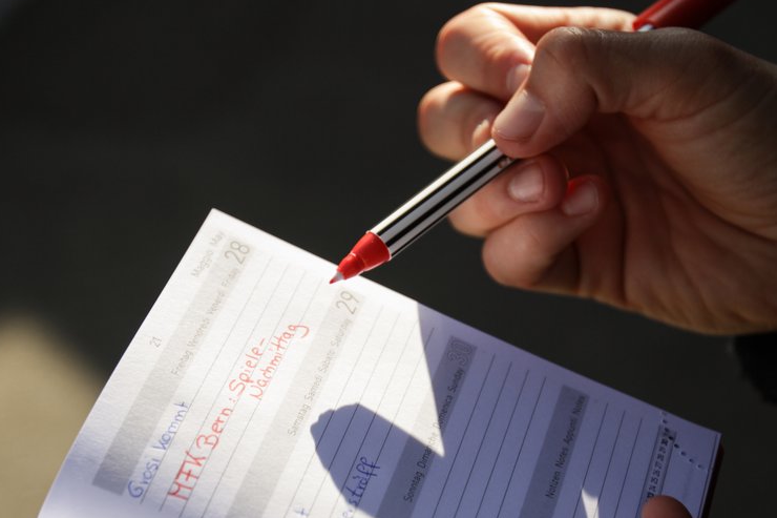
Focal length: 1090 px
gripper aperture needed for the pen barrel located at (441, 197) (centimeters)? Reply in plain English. The true width of the pen barrel located at (441, 197) is 1.0 centimetres.
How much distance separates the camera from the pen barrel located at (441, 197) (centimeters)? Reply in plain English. The pen barrel located at (441, 197) is at a depth of 32.0 centimetres.
